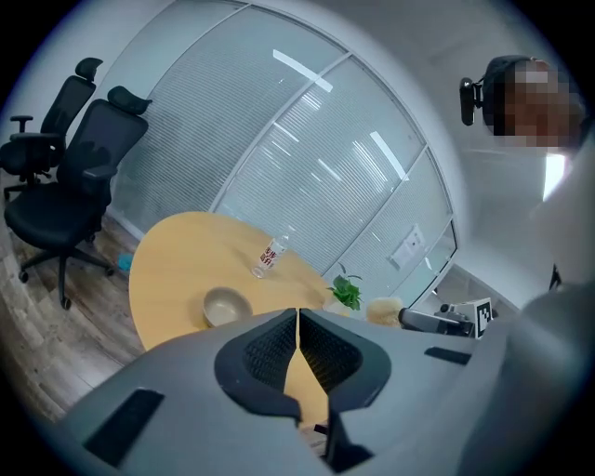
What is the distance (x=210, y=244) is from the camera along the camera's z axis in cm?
47.4

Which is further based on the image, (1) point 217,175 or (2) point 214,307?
(1) point 217,175

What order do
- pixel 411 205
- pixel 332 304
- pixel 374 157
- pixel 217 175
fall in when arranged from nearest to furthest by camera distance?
pixel 332 304 < pixel 217 175 < pixel 374 157 < pixel 411 205

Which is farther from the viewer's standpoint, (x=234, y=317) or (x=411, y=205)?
(x=411, y=205)

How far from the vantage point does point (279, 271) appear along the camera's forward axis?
2.192 ft

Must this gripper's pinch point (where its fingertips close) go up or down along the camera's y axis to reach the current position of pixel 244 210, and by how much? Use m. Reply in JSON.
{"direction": "up", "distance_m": 0.262}

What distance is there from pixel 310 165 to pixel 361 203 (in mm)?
509

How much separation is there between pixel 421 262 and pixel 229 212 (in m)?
2.171

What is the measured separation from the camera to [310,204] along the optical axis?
1.027m

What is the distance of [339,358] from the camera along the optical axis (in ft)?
0.205

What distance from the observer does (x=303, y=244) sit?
1119 millimetres

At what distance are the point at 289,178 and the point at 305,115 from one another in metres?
0.485

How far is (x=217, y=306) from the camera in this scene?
11.58 inches

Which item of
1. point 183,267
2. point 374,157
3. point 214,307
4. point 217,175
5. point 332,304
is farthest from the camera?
point 374,157

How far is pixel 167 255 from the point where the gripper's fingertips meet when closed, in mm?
410

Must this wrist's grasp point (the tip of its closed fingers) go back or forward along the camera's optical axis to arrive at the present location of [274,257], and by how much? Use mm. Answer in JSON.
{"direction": "forward", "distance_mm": 379}

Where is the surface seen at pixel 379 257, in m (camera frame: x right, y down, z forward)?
(0.828, 0.187, 1.288)

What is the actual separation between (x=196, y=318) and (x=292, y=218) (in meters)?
0.883

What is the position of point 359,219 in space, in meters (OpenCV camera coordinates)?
(0.524, -0.166, 1.126)

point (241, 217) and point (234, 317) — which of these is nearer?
point (234, 317)

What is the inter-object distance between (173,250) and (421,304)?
2.907 meters

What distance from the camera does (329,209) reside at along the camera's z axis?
106.0 centimetres

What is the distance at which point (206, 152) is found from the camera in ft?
2.596

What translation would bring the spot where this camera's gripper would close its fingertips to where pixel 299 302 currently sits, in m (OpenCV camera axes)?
(0.002, 0.209, 0.442)

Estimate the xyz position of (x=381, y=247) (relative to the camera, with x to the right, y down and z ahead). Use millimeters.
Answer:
(822, 82, 1250)

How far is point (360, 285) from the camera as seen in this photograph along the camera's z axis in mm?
1369

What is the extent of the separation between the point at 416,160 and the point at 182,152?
200.0cm
